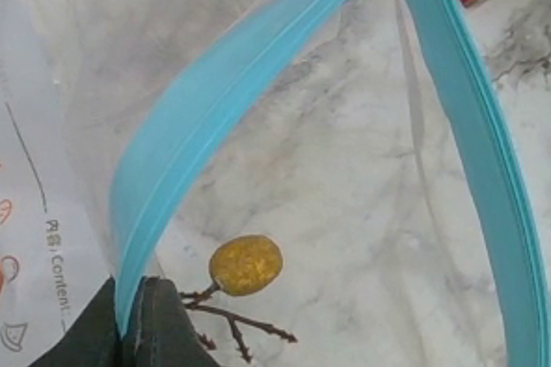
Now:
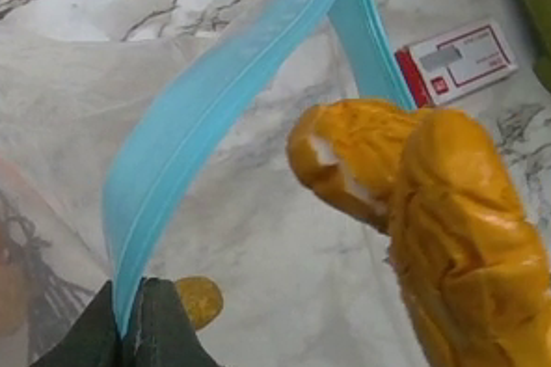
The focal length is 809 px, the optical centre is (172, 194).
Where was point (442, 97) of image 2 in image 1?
out of view
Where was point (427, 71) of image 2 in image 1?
out of view
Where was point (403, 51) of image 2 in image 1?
out of view
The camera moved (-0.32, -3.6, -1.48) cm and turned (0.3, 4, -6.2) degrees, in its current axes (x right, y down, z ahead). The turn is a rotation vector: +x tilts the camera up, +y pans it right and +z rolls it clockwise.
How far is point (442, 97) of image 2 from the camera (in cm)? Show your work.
Match in image 1: out of view, so can't triangulate
Estimated depth ≈ 44.6 cm
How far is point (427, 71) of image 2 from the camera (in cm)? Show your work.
Match in image 1: out of view, so can't triangulate
Estimated depth ≈ 44.6 cm
